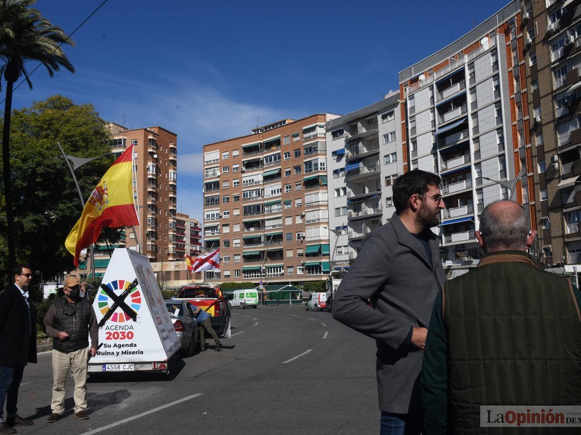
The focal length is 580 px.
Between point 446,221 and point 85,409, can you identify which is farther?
point 446,221

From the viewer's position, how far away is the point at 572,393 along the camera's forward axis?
7.54 feet

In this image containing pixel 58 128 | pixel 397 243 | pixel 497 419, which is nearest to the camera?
pixel 497 419

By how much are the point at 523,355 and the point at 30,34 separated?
27.2 metres

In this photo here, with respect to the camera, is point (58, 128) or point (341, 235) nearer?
point (58, 128)

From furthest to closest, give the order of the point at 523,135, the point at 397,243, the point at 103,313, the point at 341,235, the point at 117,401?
the point at 341,235 > the point at 523,135 > the point at 103,313 > the point at 117,401 > the point at 397,243

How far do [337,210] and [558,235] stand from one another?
37.1 metres

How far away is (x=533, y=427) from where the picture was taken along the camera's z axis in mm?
2259

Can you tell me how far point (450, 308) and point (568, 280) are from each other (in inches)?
20.4

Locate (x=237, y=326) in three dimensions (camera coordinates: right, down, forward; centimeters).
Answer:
(-274, 560, 2960)

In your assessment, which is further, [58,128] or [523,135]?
[523,135]

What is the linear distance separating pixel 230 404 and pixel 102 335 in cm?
376

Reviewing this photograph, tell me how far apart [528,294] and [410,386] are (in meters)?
0.84

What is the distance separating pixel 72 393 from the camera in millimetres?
9901

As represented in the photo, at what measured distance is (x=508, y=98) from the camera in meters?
51.6

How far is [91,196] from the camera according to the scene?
55.0ft

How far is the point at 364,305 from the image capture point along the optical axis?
289 cm

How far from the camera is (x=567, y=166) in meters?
44.4

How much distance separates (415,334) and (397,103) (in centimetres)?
6836

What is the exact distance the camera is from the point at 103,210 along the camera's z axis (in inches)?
654

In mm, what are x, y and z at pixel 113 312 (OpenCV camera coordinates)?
(-3312, 1779, 10819)

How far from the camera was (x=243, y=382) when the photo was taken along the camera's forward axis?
10.5 m

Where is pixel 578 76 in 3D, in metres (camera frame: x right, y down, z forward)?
(21.54, -10.52, 42.90)
